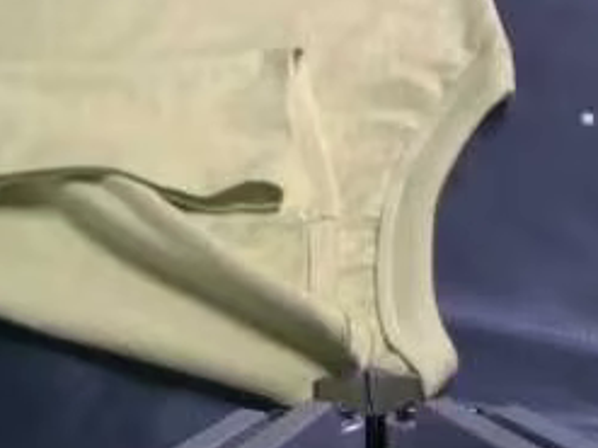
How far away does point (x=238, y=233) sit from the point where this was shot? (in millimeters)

294 mm

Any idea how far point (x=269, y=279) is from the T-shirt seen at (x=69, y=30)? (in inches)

6.7 in

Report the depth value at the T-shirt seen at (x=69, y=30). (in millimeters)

362 mm

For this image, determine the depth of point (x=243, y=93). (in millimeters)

337 mm

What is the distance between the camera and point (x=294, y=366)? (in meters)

0.268 m

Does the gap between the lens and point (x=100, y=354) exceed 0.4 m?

no

